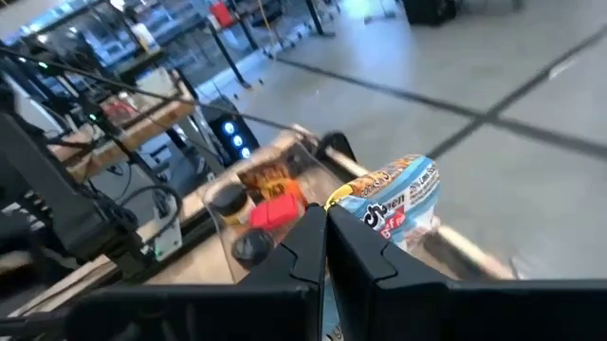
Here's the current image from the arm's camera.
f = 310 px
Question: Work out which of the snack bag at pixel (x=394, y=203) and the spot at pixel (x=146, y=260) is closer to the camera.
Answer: snack bag at pixel (x=394, y=203)

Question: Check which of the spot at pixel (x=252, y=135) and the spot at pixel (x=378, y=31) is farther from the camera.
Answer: spot at pixel (x=378, y=31)

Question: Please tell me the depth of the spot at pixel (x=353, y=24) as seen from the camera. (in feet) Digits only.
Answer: 14.3

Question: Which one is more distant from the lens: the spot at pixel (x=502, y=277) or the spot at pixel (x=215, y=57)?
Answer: spot at pixel (x=215, y=57)

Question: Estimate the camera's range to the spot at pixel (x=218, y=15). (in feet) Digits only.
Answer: 13.1

